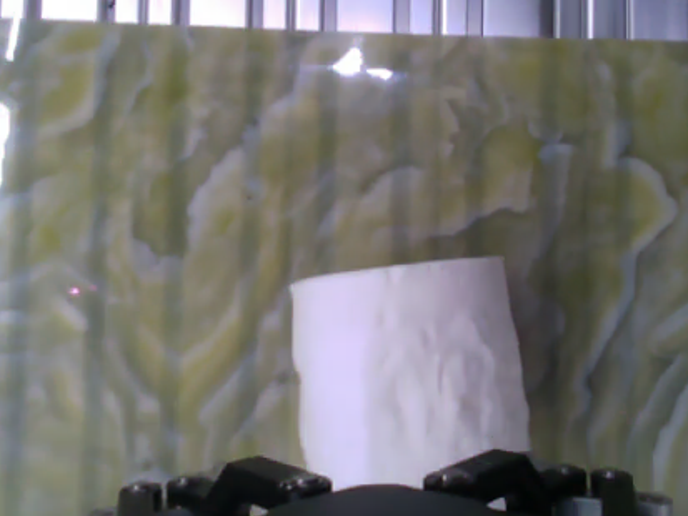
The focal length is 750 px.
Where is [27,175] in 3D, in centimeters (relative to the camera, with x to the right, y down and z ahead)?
(-16.7, -4.4, 41.2)

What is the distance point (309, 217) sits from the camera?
40.4 centimetres

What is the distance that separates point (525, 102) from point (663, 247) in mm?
107

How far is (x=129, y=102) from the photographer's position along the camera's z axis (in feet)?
1.351

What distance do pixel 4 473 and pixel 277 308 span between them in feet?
0.537

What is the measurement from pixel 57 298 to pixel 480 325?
0.227m

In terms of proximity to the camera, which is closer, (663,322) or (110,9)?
(663,322)

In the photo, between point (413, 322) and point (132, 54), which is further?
point (132, 54)

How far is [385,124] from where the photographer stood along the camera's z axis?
405mm

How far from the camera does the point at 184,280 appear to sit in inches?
15.96

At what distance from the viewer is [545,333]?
15.53 inches

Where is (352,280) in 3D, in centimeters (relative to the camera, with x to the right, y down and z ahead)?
(0.3, 0.9, 31.3)

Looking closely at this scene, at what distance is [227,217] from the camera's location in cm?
40.6

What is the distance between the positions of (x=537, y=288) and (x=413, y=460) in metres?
0.136

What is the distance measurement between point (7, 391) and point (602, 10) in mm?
377

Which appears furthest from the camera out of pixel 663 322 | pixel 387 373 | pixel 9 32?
pixel 9 32

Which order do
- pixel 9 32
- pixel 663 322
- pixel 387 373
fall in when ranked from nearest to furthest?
pixel 387 373
pixel 663 322
pixel 9 32

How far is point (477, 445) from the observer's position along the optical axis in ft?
1.001

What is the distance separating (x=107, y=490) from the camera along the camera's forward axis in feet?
1.317

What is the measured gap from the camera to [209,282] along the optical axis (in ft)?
1.328

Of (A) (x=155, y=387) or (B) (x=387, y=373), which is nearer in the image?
(B) (x=387, y=373)

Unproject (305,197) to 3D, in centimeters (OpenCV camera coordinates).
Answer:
(-2.0, -3.3, 40.5)

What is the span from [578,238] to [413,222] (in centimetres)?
8.9
